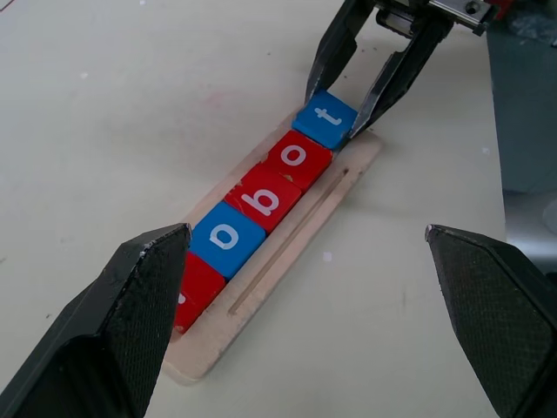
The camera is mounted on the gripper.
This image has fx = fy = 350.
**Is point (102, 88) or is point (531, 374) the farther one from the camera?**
Point (102, 88), by depth.

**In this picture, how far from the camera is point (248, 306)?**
The camera is 6.4 in from point (248, 306).

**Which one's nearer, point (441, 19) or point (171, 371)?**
It's point (171, 371).

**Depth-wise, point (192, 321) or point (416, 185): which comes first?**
Point (192, 321), I think.

